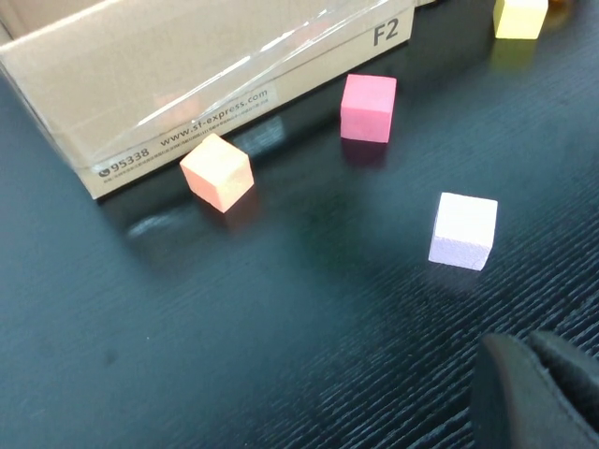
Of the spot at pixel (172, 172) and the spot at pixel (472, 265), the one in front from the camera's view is the spot at pixel (472, 265).
